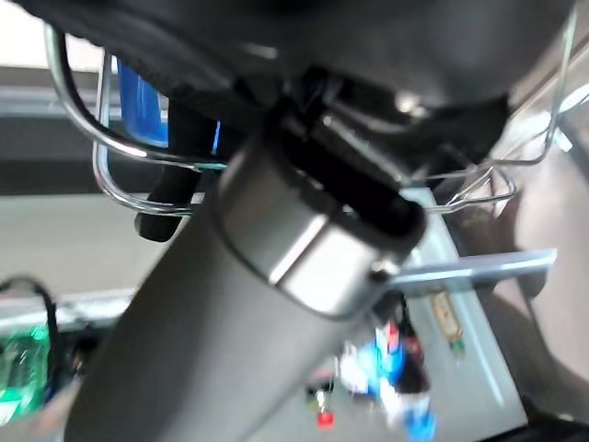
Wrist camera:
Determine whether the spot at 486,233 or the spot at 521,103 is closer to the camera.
spot at 521,103
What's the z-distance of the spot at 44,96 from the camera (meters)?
0.558
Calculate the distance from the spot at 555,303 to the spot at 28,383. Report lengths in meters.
1.271
